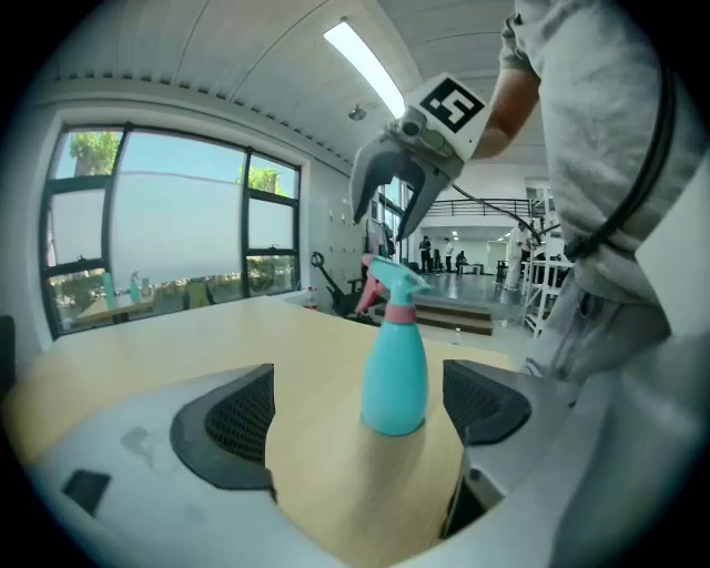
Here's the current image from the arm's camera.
Work out which of the surface at <346, 175> and the surface at <332, 215> is closer to the camera.
Options: the surface at <332, 215> | the surface at <346, 175>
the surface at <332, 215>
Work out which of the surface at <280, 210> and the surface at <341, 182> is closer to the camera.
Options: the surface at <341, 182> | the surface at <280, 210>
the surface at <280, 210>
Work out which of the surface at <237, 154> and the surface at <354, 152> is closer to the camera.
Options: the surface at <354, 152> | the surface at <237, 154>
the surface at <237, 154>
Quick one: depth of the surface at <336, 277>?
Options: 1.44 meters | 0.77 meters | 2.70 meters
2.70 meters
How far is the surface at <346, 175> from the surface at <336, 277>?
Options: 2.39 meters | 3.61 meters
2.39 meters
If you measured straight from the surface at <237, 154> to the surface at <332, 215> with a ruler, what would you get?
Options: 1.14 meters | 1.74 meters
1.74 meters
